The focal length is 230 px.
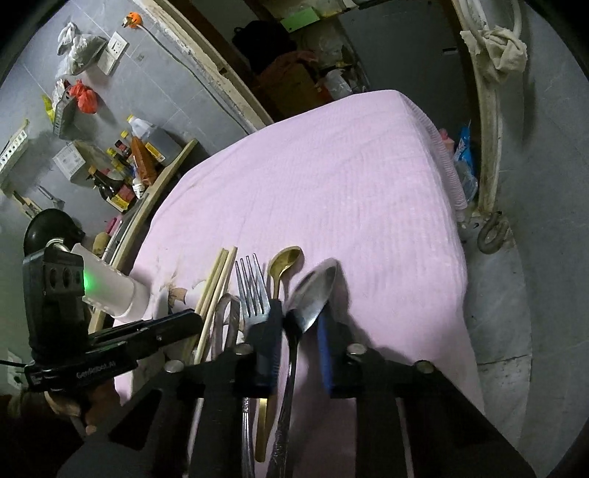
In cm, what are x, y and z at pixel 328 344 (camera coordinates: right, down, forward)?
(1.3, 3.9, 8.4)

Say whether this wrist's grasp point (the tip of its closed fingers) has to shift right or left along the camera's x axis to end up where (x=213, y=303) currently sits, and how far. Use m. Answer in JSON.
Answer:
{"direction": "left", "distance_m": 0.069}

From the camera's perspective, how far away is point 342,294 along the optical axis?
4.93 inches

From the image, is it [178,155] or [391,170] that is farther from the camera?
[178,155]

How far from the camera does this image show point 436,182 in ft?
0.434

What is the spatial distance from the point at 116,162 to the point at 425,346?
1085mm

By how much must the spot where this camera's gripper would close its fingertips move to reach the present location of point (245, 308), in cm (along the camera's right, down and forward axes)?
(-3.7, 0.7, 2.6)

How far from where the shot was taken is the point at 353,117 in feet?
0.720

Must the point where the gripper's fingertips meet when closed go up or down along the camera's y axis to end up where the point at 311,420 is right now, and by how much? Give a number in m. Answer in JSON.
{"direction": "down", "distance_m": 0.052}

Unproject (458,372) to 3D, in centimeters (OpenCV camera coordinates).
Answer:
(7.6, 5.8, 7.3)

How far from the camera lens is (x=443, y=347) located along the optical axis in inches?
3.25

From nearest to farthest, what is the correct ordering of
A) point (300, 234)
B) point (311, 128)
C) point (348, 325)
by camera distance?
point (348, 325) < point (300, 234) < point (311, 128)

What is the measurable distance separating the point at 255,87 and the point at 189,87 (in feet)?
0.703

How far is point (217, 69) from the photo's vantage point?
464 mm

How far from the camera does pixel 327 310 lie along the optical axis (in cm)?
11.0

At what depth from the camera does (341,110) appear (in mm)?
241

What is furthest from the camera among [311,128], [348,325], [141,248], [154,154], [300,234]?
[154,154]

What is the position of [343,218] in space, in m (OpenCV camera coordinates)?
(0.033, -0.021, 0.155)

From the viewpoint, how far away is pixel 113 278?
22.3cm

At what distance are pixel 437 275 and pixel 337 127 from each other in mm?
193

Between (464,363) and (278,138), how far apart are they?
300 mm

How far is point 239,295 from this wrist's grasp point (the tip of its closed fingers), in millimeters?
58

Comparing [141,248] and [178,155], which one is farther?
[178,155]

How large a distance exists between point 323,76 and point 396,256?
156.8 cm

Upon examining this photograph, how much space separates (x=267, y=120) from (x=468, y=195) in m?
0.828

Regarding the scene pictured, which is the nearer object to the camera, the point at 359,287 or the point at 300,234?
the point at 359,287

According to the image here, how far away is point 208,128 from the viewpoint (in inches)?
25.19
